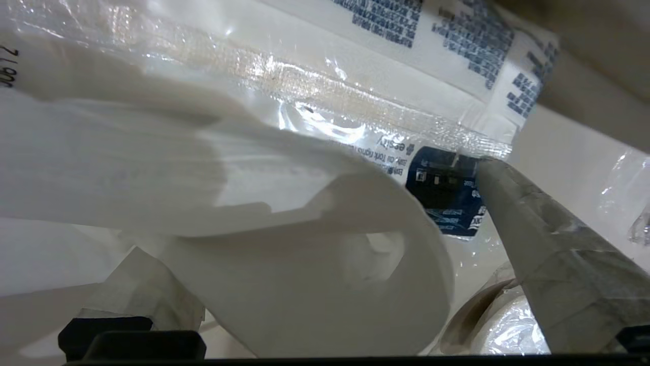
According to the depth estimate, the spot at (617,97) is 22.0 cm from the camera.
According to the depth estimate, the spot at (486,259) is 24.8 cm from the camera.
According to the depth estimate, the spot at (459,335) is 26.9 cm from the camera.
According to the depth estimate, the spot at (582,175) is 25.0 cm from the camera.
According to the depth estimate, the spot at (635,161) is 27.5 cm from the camera.
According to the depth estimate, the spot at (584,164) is 24.4 cm from the camera.
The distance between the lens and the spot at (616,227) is 32.4 cm.
